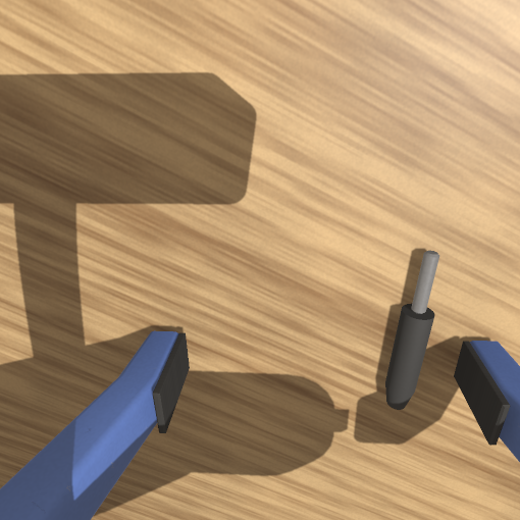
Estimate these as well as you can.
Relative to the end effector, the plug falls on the right.
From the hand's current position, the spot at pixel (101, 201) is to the left.
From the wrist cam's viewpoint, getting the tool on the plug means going up.
